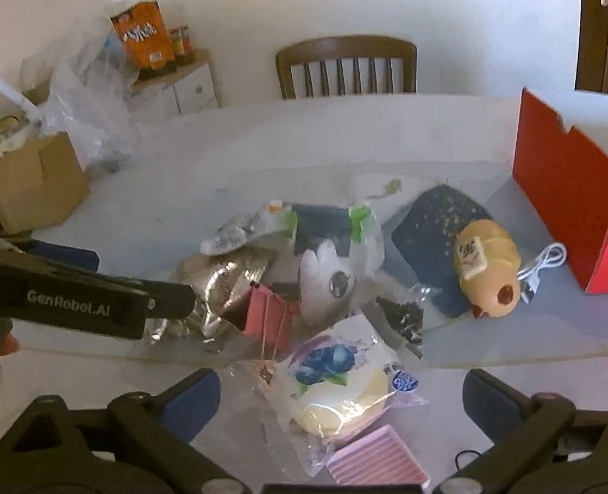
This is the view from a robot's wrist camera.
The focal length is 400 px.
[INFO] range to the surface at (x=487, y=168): 44 cm
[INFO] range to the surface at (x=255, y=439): 22 cm
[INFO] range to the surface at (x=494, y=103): 63 cm
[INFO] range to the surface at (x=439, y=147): 50 cm
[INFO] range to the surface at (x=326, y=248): 30 cm
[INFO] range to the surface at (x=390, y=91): 126 cm
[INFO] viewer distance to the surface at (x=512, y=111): 60 cm
